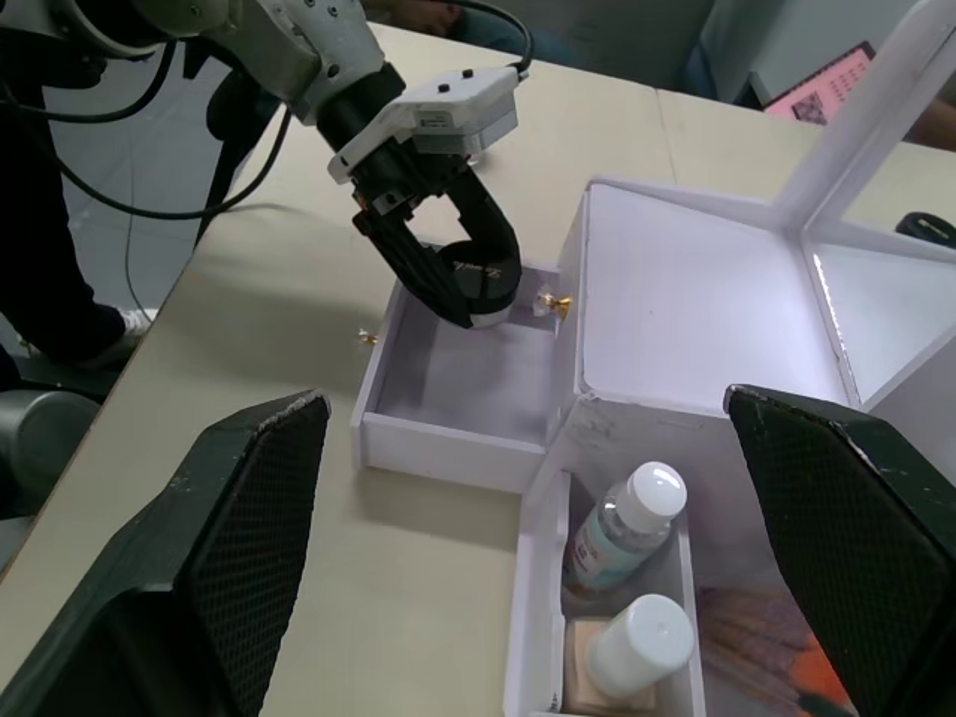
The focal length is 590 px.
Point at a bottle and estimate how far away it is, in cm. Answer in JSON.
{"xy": [629, 523], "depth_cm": 22.8}
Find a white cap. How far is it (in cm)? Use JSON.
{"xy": [646, 643], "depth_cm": 18.7}
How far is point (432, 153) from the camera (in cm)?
28.4
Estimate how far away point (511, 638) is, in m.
0.27
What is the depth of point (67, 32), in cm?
27.7
